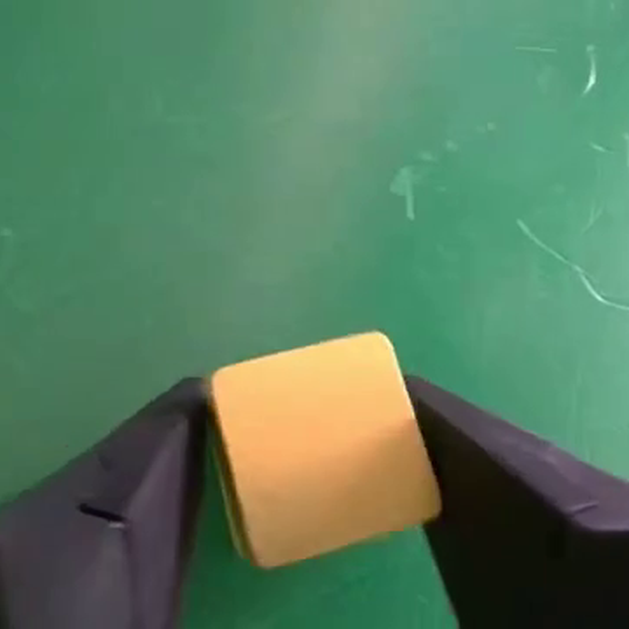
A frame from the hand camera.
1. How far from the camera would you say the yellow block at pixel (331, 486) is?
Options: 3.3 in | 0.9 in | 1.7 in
3.3 in
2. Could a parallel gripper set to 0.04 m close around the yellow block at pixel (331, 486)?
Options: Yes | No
Yes
